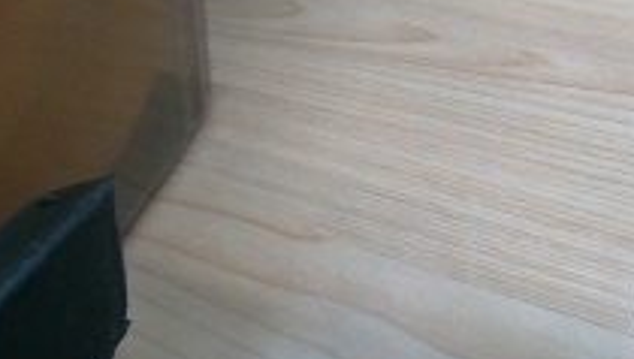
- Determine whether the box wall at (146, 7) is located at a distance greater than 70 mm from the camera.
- yes
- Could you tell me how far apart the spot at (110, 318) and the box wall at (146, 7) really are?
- 87 mm
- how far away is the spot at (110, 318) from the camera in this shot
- 89 mm
